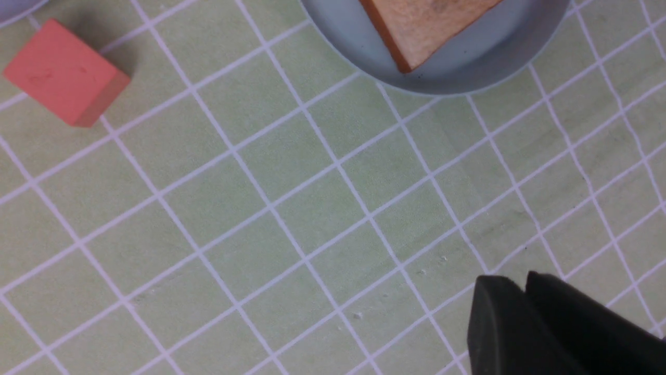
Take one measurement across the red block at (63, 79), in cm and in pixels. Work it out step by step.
Actual span: about 3.5 cm
Edges: (43, 106), (90, 46)
Span in pixels = sqrt((90 - 43)^2 + (106 - 46)^2) = 76 px
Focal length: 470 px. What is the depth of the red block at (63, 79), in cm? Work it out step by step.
Depth = focal length * actual span / span in pixels = 470 * 3.5 / 76 = 21.6 cm
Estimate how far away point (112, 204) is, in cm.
26.0
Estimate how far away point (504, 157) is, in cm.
31.3
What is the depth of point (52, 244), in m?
0.26
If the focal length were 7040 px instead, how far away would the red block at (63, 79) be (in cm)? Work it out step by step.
Depth = focal length * actual span / span in pixels = 7040 * 3.5 / 76 = 324.2 cm
